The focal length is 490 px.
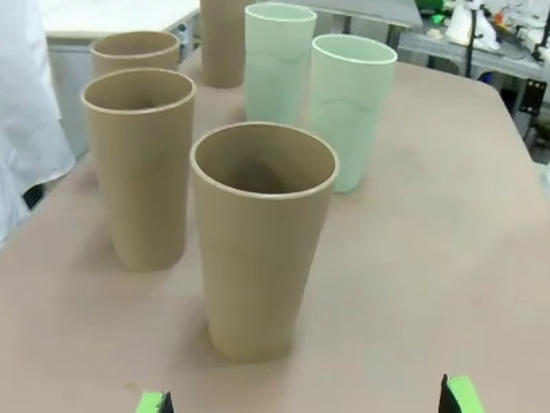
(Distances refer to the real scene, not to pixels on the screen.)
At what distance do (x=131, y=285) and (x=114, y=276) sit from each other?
20 millimetres

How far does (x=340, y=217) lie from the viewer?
51.5cm

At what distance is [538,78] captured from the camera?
1791 millimetres

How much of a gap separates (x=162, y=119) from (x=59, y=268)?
0.184 metres

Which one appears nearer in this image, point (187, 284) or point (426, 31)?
point (187, 284)

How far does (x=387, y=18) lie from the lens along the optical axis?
67.66 inches

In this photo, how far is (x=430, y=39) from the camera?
1.836m

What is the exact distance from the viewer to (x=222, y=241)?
10.89 inches

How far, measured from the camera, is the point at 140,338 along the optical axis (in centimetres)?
36.1

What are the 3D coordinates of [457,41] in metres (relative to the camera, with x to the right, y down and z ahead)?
(0.746, -0.686, 1.830)

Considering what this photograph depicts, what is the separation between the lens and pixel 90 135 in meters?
0.343

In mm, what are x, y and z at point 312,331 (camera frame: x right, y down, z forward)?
(31, 101, 385)

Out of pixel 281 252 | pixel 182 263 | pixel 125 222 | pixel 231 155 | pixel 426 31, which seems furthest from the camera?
pixel 426 31

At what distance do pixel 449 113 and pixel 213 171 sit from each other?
0.590m

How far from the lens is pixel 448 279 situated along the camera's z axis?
0.451m

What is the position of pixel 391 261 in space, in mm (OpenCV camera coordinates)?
(114, 53, 464)

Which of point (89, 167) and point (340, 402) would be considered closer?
point (340, 402)

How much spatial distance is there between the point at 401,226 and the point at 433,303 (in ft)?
0.361

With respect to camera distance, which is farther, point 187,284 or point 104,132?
point 187,284

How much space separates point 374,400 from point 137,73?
1.049 ft

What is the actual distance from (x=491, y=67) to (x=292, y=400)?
1867mm

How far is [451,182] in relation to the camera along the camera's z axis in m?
0.597

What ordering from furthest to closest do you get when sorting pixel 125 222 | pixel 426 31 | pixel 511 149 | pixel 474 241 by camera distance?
pixel 426 31 > pixel 511 149 > pixel 474 241 > pixel 125 222
